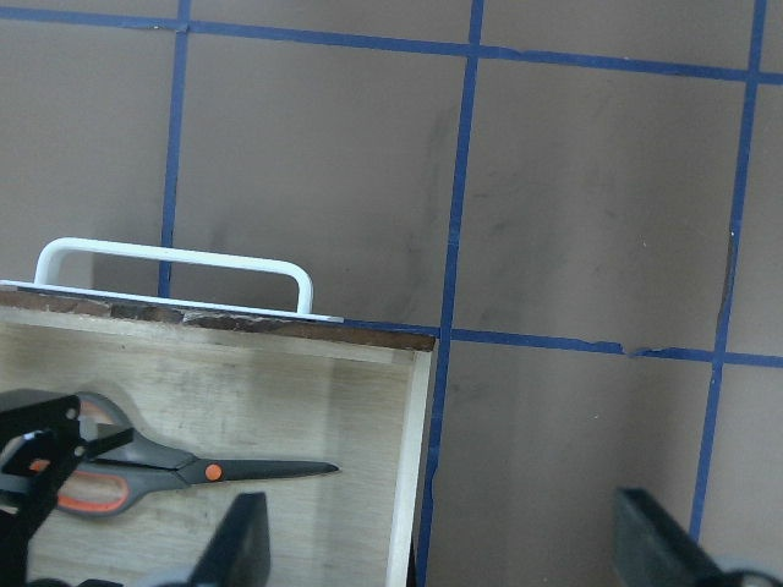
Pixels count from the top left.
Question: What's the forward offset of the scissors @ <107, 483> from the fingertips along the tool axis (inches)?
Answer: 8.0 inches

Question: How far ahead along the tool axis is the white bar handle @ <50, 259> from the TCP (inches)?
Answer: 7.5 inches

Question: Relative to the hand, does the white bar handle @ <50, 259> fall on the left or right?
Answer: left

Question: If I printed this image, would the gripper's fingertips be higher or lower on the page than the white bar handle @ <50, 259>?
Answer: lower

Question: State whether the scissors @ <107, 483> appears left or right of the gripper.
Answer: left

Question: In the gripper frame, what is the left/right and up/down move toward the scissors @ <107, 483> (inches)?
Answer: 7.9 inches left; 3.4 inches down

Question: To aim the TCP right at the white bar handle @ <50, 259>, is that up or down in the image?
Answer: up

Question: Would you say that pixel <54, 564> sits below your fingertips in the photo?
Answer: yes

